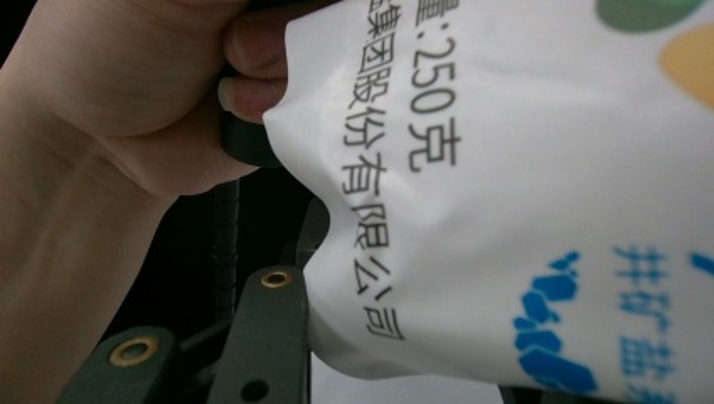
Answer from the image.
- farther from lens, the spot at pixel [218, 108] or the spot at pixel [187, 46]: the spot at pixel [218, 108]
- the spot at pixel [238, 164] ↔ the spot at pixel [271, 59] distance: 57 mm
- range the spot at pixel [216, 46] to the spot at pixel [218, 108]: 31 mm
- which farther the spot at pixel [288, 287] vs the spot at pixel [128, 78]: the spot at pixel [128, 78]
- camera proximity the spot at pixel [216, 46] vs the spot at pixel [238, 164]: the spot at pixel [216, 46]
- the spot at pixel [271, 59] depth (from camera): 119 mm
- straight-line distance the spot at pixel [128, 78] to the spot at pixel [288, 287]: 88 mm
